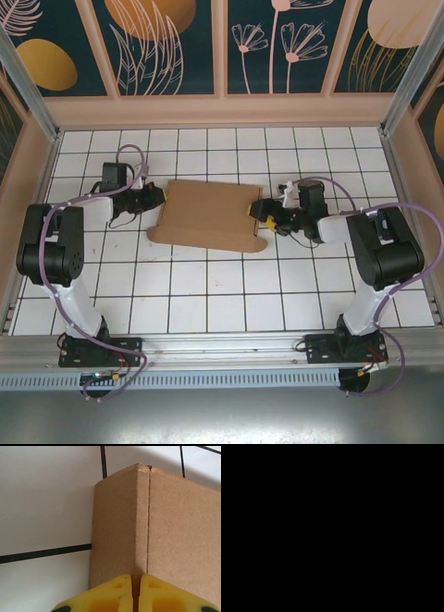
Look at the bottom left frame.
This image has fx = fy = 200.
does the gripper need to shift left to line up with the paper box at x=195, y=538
No.
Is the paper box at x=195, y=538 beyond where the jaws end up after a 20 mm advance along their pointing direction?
Yes.
